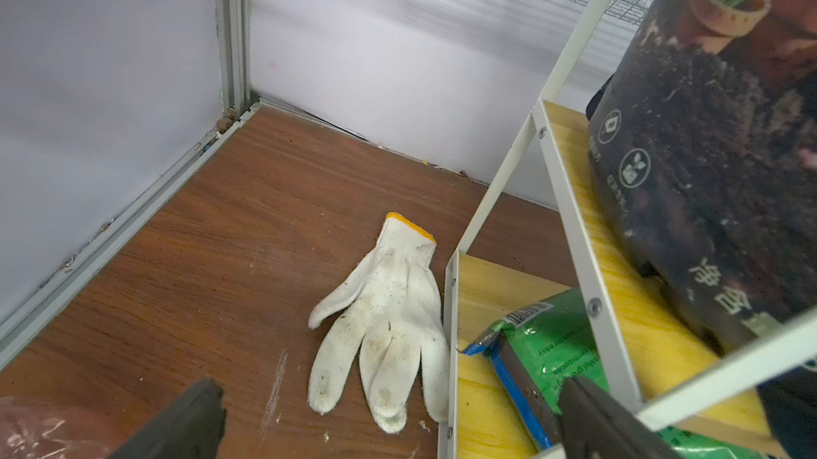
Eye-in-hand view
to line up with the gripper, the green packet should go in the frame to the left.
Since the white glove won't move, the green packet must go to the left in the image to meet it.
